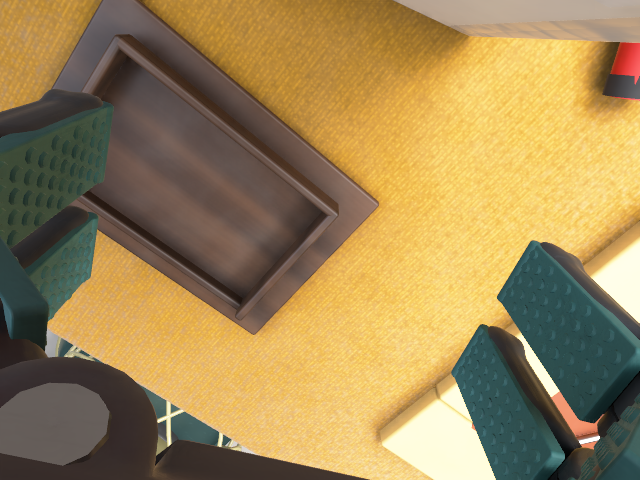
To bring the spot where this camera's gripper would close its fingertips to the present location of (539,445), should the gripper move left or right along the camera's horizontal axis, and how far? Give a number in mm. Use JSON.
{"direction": "right", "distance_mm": 53}

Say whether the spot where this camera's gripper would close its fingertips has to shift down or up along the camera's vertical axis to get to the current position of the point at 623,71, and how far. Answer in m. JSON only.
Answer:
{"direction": "up", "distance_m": 0.124}

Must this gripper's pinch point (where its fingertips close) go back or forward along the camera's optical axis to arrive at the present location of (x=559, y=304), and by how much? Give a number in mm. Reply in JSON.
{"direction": "back", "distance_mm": 20}

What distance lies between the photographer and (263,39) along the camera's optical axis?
34.7 cm

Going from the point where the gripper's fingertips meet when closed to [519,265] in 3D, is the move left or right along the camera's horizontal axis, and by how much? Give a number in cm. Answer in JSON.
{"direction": "right", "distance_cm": 5.9}

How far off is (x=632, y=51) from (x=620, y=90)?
0.085 feet

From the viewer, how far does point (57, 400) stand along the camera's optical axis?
0.037 metres

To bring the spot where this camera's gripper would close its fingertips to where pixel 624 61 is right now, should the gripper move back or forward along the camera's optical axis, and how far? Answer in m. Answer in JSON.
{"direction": "forward", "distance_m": 0.197}

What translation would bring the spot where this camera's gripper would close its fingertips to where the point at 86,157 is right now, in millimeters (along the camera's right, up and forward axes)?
(-48, 23, -27)

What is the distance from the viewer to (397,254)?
41.9 centimetres

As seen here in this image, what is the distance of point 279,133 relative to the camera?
36.8 cm

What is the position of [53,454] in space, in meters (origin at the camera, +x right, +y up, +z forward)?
(-0.019, -0.015, 0.033)

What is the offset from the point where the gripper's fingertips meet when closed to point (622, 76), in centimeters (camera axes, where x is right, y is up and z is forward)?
(21.8, 12.1, 19.9)

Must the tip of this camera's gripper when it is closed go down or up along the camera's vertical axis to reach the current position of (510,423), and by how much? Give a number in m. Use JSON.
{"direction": "down", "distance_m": 0.041}

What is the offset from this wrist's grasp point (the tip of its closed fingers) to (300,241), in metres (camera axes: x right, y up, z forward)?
(-0.013, 0.004, 0.258)

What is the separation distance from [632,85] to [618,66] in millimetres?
18

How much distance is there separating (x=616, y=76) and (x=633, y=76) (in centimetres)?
1.1

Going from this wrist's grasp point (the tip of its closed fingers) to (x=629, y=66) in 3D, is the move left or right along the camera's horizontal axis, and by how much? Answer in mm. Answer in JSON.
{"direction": "right", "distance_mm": 220}

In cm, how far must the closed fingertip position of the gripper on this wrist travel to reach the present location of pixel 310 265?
28.8

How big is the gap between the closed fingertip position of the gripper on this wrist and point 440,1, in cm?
17.6
